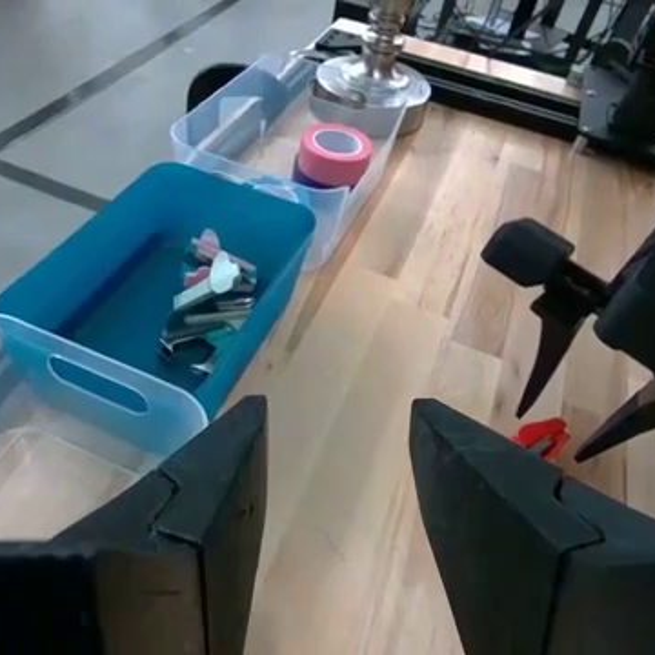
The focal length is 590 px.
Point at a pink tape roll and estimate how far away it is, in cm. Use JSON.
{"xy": [335, 151], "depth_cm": 49.8}
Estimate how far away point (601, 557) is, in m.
0.055
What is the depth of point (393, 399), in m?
0.397
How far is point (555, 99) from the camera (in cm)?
72.7
